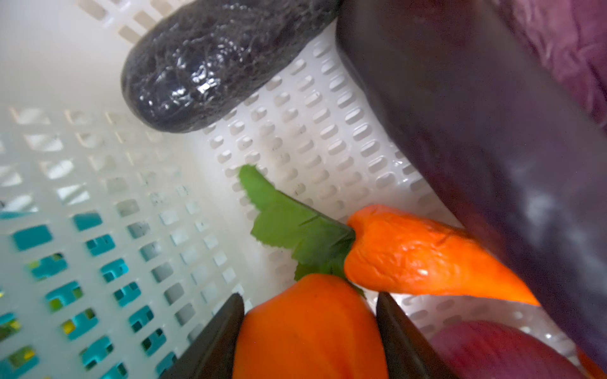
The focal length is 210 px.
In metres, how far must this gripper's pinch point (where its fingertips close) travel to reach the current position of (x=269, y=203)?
0.053

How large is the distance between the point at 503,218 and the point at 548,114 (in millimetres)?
31

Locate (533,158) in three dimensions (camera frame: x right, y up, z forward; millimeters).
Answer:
(64, 7, 61)

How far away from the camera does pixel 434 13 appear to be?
0.069m

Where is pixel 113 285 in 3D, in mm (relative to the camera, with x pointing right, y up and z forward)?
(-71, -34, 77)

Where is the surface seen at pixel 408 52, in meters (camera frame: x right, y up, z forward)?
(0.033, 0.042, 0.072)

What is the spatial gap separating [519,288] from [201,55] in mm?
152

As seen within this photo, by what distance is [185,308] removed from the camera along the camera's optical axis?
0.093m

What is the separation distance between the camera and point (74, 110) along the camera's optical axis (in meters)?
0.084

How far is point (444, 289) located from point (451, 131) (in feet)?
0.191

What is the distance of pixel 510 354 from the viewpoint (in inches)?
3.49

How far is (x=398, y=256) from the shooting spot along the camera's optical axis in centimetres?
8.4

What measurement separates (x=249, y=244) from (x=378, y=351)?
8.3cm

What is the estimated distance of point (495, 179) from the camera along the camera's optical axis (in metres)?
0.065

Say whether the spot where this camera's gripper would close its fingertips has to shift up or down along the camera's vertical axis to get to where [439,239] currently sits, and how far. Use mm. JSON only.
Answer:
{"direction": "up", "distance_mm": 29}

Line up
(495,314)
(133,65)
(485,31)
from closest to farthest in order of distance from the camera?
1. (485,31)
2. (133,65)
3. (495,314)

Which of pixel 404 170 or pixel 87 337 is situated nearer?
pixel 87 337

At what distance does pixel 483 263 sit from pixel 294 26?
0.384 ft

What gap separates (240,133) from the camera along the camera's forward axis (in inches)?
4.88

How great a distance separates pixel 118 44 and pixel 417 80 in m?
0.125

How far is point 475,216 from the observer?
0.242 ft

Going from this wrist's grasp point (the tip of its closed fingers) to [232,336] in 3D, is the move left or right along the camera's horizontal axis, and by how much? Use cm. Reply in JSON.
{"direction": "left", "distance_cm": 2.4}

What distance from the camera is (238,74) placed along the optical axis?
9.1cm

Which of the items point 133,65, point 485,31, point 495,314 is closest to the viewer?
point 485,31

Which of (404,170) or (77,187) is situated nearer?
(77,187)

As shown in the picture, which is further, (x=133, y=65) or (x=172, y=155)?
(x=172, y=155)

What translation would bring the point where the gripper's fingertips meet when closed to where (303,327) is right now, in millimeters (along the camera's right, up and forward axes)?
(-2, 6, -25)
